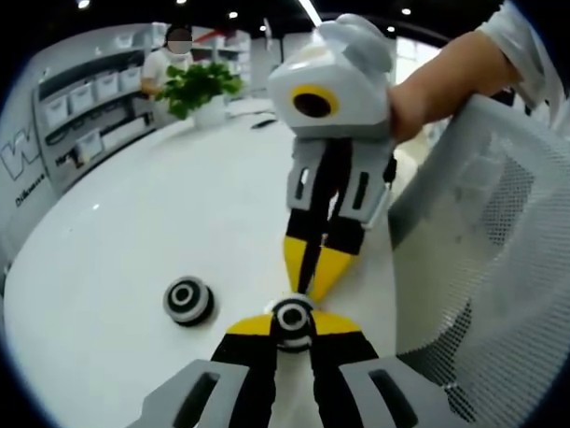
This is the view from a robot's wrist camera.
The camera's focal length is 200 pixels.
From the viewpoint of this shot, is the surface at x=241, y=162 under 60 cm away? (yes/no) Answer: Yes.
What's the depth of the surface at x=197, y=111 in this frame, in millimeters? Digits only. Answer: 660
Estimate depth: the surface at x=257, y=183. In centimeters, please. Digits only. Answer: 29.8
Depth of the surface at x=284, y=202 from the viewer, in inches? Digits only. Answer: 10.0
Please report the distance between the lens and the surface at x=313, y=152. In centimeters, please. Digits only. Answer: 14.2
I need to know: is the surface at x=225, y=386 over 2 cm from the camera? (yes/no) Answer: Yes.
